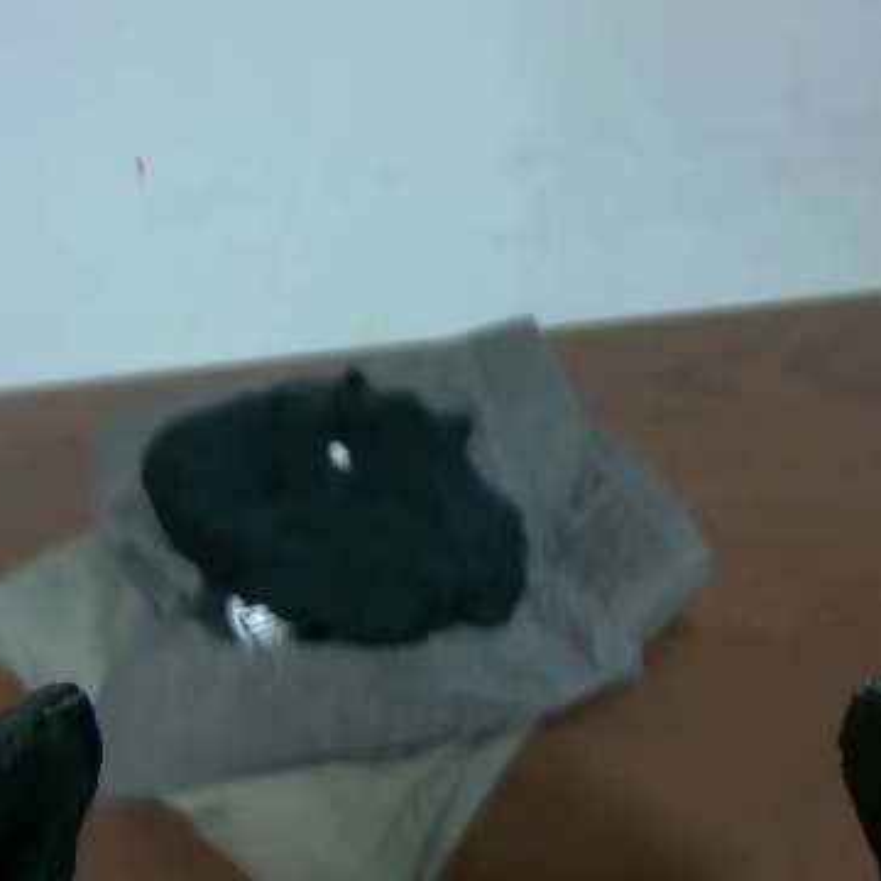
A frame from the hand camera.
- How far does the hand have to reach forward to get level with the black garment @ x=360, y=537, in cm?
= 19.9
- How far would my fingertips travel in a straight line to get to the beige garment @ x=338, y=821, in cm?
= 22.4
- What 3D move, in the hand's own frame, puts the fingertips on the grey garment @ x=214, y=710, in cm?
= 9.5 left; 14.6 down; 14.8 forward
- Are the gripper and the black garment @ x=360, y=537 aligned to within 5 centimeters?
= no
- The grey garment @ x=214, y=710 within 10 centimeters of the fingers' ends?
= no
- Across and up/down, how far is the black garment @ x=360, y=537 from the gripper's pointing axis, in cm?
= 4.5 left; 10.3 down
